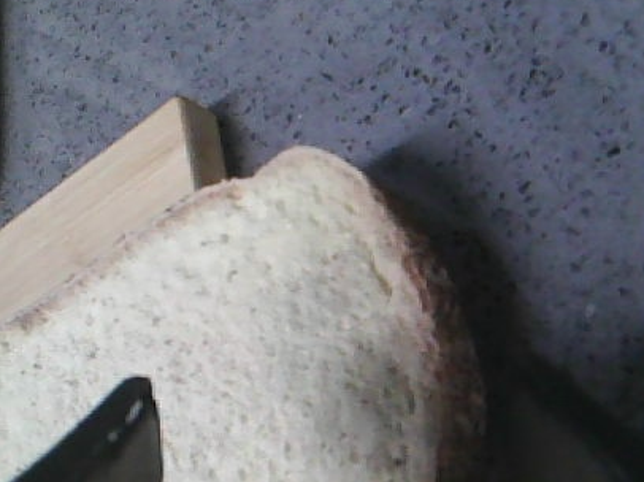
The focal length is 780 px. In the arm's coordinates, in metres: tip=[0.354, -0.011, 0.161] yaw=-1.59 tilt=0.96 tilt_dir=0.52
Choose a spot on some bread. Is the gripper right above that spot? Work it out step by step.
Bread: at (291, 324)
Spot straight below the gripper: (440, 445)
Gap right in the picture: about -0.033 m
Gap up in the picture: about 0.027 m
Picture right, in the arm's axes = (cos(yaw), sin(yaw)) = (cos(-1.59), sin(-1.59)) = (-0.019, -1.000)
Picture up, in the arm's axes = (-sin(yaw), cos(yaw)) = (1.000, -0.019)
Move = gap right * picture right + gap up * picture up = -0.033 * (-0.019, -1.000) + 0.027 * (1.000, -0.019) = (0.028, 0.032) m
Goal = tip + move = (0.354, -0.011) + (0.028, 0.032) = (0.382, 0.021) m
Distance to move = sqrt(0.028^2 + 0.032^2) = 0.043 m
Lined up (within 0.02 m)? 0.043 >= 0.02, so no
